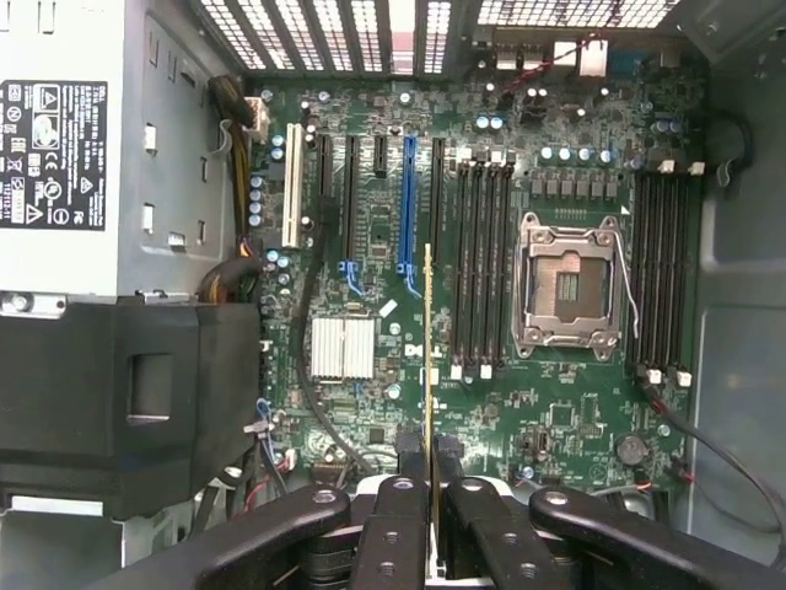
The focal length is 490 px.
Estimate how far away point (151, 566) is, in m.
0.076
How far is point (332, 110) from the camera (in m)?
0.349
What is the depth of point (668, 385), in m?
0.344
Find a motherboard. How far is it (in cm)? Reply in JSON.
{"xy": [549, 191], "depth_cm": 33.8}
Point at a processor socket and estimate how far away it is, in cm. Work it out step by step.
Position in the image: (566, 277)
Edges: (564, 346), (570, 227)
Size in the image = √((570 - 564)² + (346 - 227)²) = 119 px
Real size ≈ 8.4 cm
Depth = focal length · real size / size in the image = 490 · 8.4 / 119 = 34.6 cm
